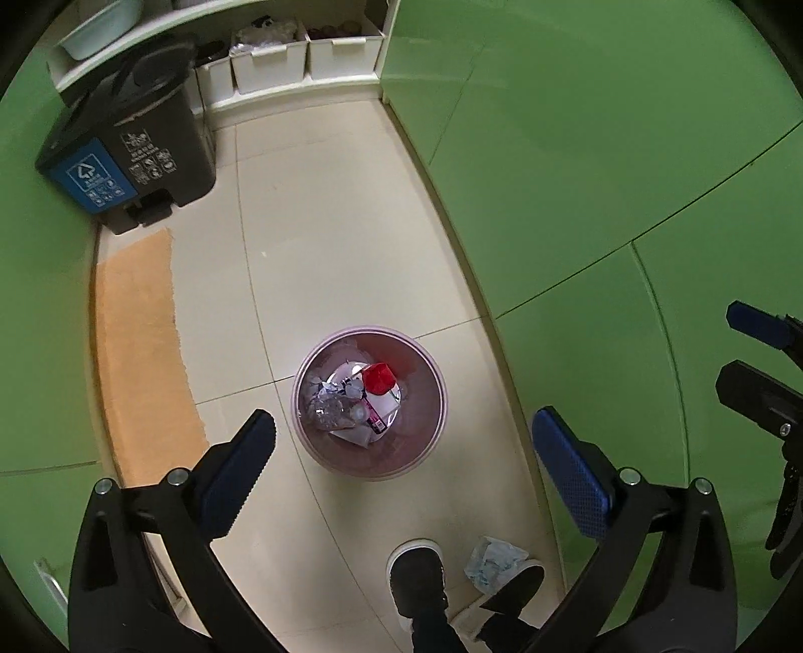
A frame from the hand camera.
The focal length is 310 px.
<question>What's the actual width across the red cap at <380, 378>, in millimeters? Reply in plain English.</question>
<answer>The width of the red cap at <380, 378> is 61 mm.</answer>
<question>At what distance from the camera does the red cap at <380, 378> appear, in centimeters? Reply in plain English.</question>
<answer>The z-distance from the camera to the red cap at <380, 378> is 56.3 cm.</answer>
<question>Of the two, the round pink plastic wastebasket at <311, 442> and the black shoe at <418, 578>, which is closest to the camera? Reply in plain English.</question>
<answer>When the round pink plastic wastebasket at <311, 442> and the black shoe at <418, 578> are compared by distance to the camera, the closer is the round pink plastic wastebasket.</answer>
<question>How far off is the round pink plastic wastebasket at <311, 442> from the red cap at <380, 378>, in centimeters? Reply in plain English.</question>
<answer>distance from the red cap at <380, 378> to the round pink plastic wastebasket at <311, 442> is roughly 20.1 cm</answer>
